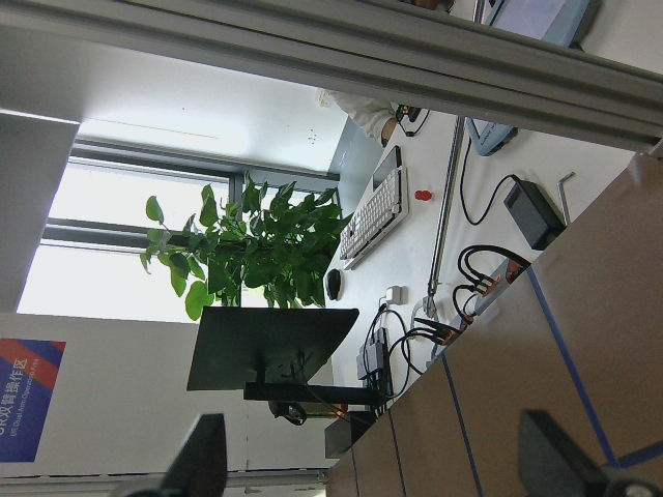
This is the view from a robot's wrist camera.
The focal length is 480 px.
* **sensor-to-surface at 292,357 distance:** 114 centimetres
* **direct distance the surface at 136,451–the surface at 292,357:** 154 centimetres
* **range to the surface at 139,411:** 236 centimetres
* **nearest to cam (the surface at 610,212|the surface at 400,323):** the surface at 610,212
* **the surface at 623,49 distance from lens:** 59 centimetres
